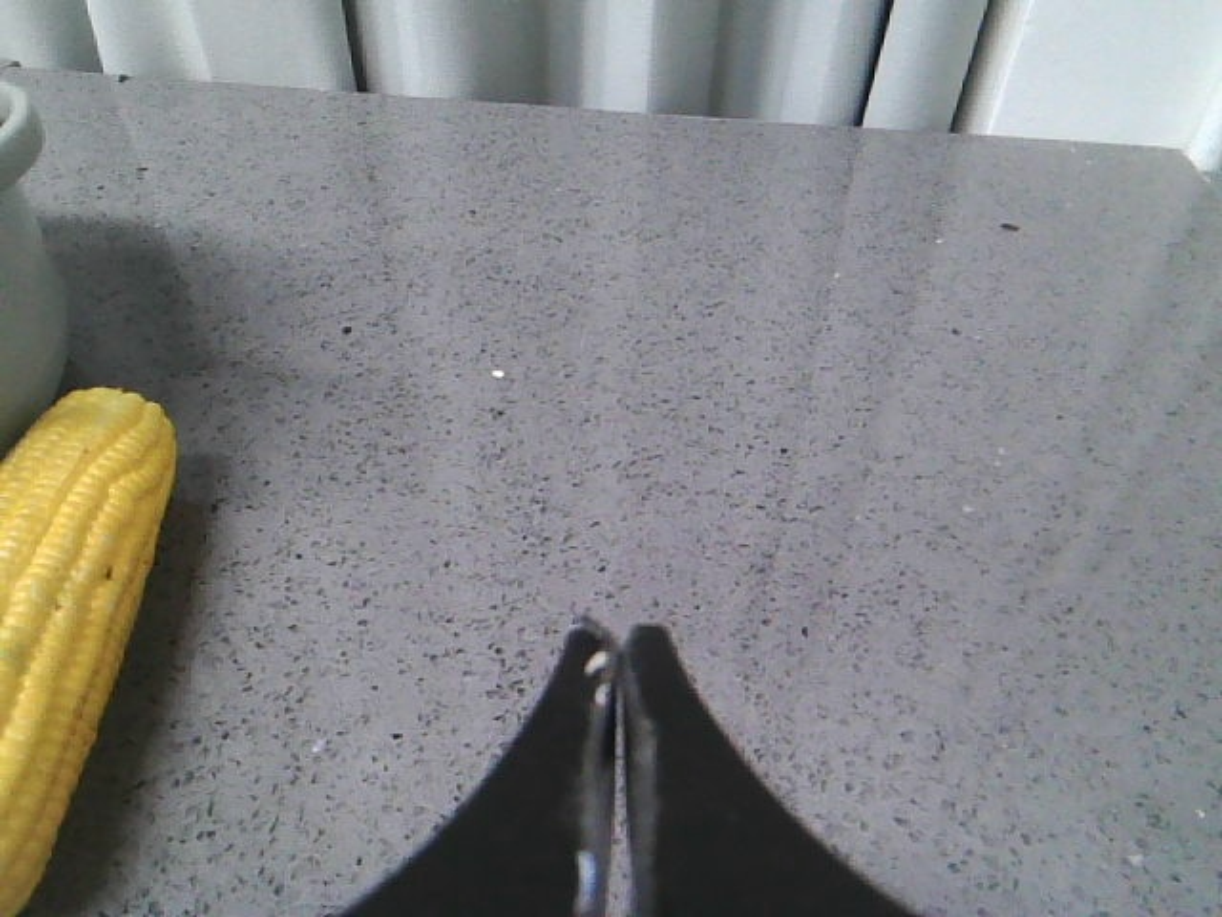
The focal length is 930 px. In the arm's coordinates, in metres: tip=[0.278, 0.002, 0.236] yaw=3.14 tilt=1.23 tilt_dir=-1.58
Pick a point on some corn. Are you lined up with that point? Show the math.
Corn: at (86, 478)
Spot straight below the gripper: below the image
Offset right in the image ≈ -0.139 m
Offset up in the image ≈ 0.120 m
Image right, in the arm's axes = (cos(yaw), sin(yaw)) = (cos(3.14), sin(3.14)) = (-1.000, 0.002)
Image up, in the arm's axes = (-sin(yaw), cos(yaw)) = (-0.002, -1.000)
Move = offset right * image right + offset up * image up = -0.139 * (-1.000, 0.002) + 0.120 * (-0.002, -1.000) = (0.139, -0.120) m
Target = tip + move = (0.278, 0.002) + (0.139, -0.120) = (0.417, -0.118) m
Distance to move = sqrt(0.139^2 + (-0.120)^2) = 0.184 m
Lined up (within 0.02 m)? 0.184 >= 0.02, so no
